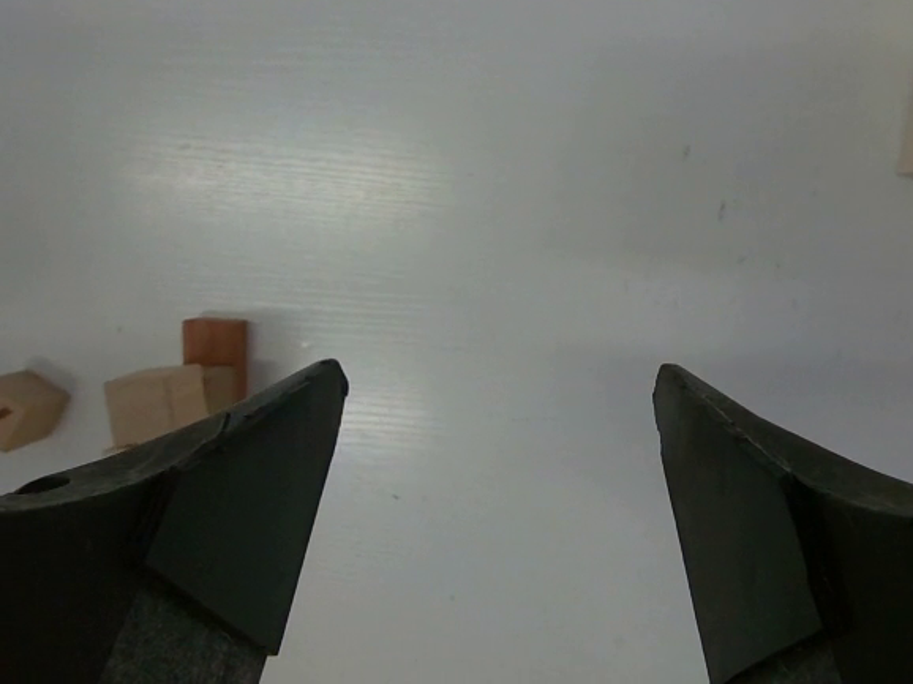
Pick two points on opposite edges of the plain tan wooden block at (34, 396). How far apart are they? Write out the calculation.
Real span ≈ 3.7 cm
Edge pixels: (34, 373), (34, 439)
Span in pixels = 439 - 373 = 66 px
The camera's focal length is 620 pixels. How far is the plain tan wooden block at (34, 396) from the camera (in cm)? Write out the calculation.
Distance = focal length × real span / span in pixels = 620 × 3.7 / 66 = 34.8 cm
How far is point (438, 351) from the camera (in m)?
0.35
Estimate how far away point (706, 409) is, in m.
0.11
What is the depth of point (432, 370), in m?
0.35
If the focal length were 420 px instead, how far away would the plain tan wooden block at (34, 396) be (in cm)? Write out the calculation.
Distance = focal length × real span / span in pixels = 420 × 3.7 / 66 = 23.5 cm
